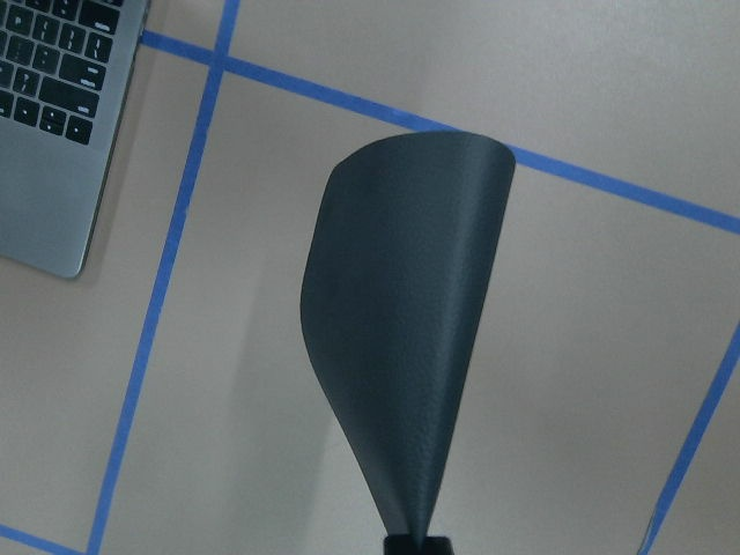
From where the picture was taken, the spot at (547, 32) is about 34 cm away.
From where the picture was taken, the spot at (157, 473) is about 41 cm away.
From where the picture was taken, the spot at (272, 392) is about 39 cm away.
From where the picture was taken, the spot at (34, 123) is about 37 cm away.
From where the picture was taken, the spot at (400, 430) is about 14 cm away.
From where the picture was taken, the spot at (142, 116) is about 37 cm away.
